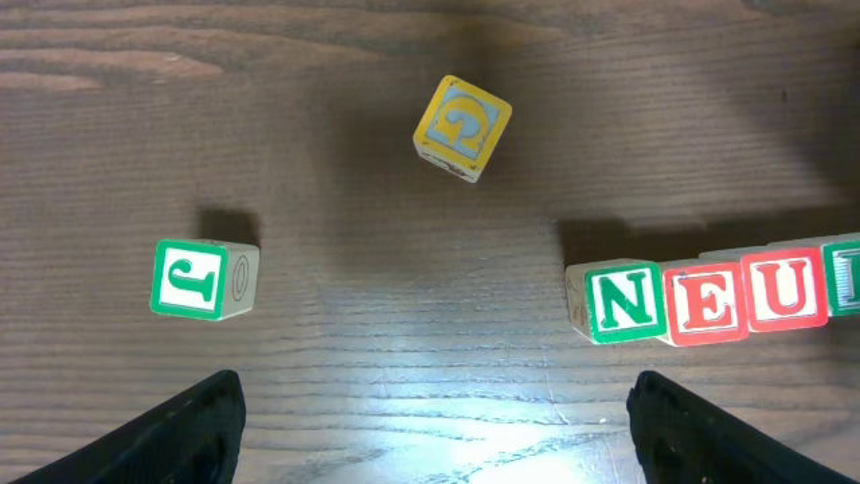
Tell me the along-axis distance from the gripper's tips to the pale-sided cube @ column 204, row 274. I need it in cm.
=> Around 7.9 cm forward.
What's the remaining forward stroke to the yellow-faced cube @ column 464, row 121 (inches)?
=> 4.0 in ahead.
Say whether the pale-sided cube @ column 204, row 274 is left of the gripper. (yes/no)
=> Yes
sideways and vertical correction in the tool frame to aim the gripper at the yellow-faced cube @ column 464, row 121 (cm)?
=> Move 1.3 cm to the right and 4.0 cm up.
